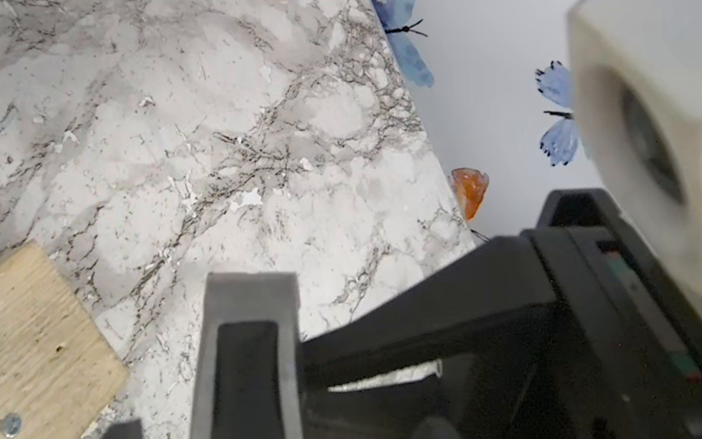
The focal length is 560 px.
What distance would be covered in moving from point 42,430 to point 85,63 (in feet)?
0.649

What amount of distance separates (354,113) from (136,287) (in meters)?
0.289

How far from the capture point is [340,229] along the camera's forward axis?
1.638ft

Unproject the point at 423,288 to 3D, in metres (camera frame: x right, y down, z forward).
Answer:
(0.015, 0.013, 0.133)

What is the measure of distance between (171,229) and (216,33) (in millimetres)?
158

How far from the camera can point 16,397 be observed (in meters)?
0.236

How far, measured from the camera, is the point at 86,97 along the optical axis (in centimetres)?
32.4

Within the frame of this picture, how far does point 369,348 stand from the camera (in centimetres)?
12.7

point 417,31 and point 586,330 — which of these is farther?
point 417,31

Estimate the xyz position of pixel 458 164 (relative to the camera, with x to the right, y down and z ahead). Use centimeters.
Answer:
(12.7, -6.7, 72.3)

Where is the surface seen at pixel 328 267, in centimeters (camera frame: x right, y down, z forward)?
(-2.2, 3.5, 47.8)

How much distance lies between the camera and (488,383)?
13.8 cm

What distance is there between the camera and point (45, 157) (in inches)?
11.76

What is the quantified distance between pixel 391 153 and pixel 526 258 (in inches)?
18.05

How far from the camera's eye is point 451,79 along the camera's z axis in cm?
68.1

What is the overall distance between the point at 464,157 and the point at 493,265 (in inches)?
23.46

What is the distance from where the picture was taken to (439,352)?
130 millimetres

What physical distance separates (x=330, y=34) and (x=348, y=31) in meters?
0.032

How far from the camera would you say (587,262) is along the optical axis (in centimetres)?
13.7
